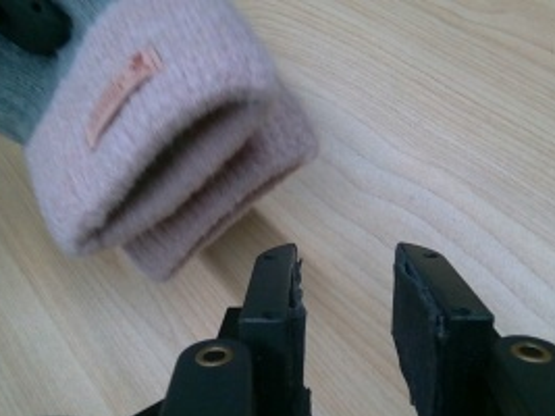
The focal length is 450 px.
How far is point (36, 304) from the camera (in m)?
0.214
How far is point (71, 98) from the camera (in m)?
0.137
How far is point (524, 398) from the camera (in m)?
0.060
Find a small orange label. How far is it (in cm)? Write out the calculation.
Position in the image: (146, 63)
Opposite edges: (85, 134), (155, 51)
Span in the image = sqrt((155 - 85)^2 + (134 - 51)^2) = 109 px
Actual span: about 3.1 cm
Depth = focal length * actual span / span in the image = 450 * 3.1 / 109 = 12.8 cm
